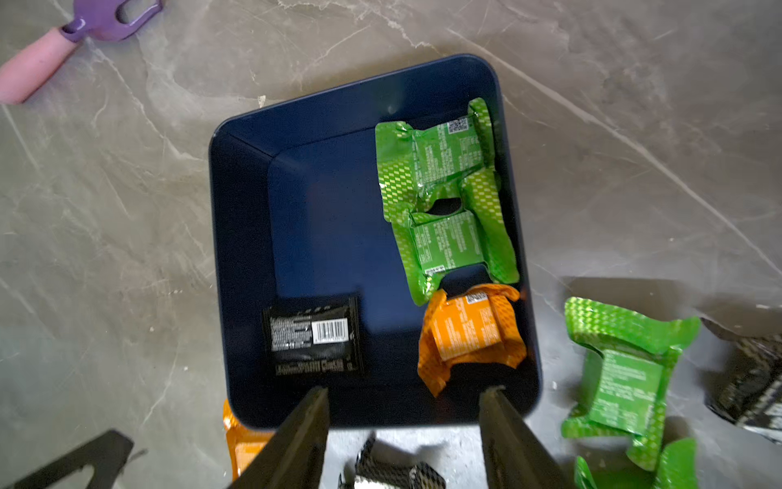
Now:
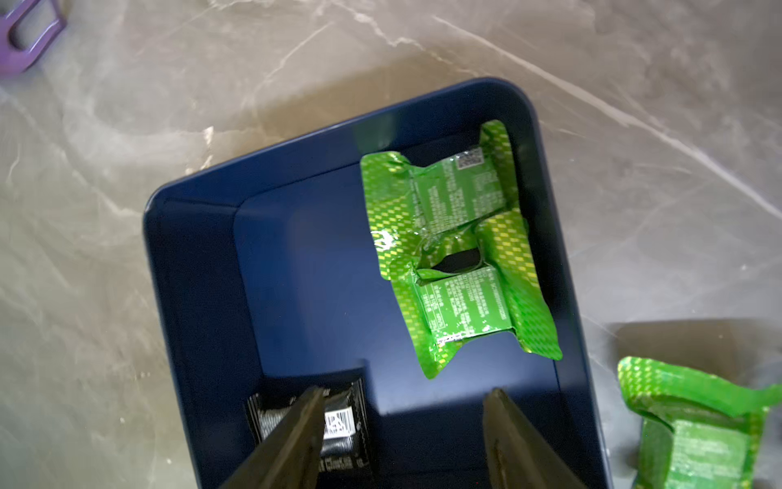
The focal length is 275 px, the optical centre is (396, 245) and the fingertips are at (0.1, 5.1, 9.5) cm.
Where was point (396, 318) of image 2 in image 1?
[393, 253]
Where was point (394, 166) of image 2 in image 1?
[400, 132]
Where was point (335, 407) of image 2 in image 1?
[333, 317]
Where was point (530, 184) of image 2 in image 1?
[502, 150]
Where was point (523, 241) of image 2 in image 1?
[493, 190]
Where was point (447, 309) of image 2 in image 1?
[434, 245]
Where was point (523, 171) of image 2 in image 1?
[497, 139]
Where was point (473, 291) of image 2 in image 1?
[455, 231]
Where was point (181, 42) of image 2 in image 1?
[250, 30]
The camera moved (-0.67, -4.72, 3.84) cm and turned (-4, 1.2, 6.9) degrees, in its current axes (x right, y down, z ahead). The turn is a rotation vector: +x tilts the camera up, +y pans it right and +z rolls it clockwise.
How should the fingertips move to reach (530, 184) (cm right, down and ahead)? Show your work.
In image 1: (502, 150)
Lens distortion: small
Without the rotation = (502, 150) rotated by (4, -1.2, -6.9) degrees = (485, 117)
Disparity in y = 117 - 184 = -67 px
Pixels from centre = 117 - 245 = -128 px
Depth = (focal length · move down - pixels from centre · move ahead) / disparity = (275 · (-4.72) - (-128) · 3.84) / (-67) = (-1298 - (-491.52)) / (-67) = -806.48 / (-67) = 12.0 cm
Right of the camera ≈ 5.9 cm
Down from the camera ≈ -2.5 cm
From the fingertips = (right, down, depth) - fingertips = (5.9, -2.5, 12.0) - (0.1, 5.1, 9.5) = (5.8, -7.6, 2.5) cm
If I closed now, would that point be between the fingertips? no
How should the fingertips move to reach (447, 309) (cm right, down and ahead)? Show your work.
In image 1: (434, 245)
Lens distortion: small
Without the rotation = (434, 245) rotated by (4, -1.2, -6.9) degrees = (427, 222)
Disparity in y = 222 - 309 = -87 px
Pixels from centre = 222 - 245 = -23 px
Depth = (focal length · move down - pixels from centre · move ahead) / disparity = (275 · (-4.72) - (-23) · 3.84) / (-87) = (-1298 - (-88.32)) / (-87) = -1209.68 / (-87) = 13.9 cm
Right of the camera ≈ 2.5 cm
Down from the camera ≈ 3.0 cm
From the fingertips = (right, down, depth) - fingertips = (2.5, 3.0, 13.9) - (0.1, 5.1, 9.5) = (2.4, -2.1, 4.4) cm
If I closed now, would that point be between the fingertips? no
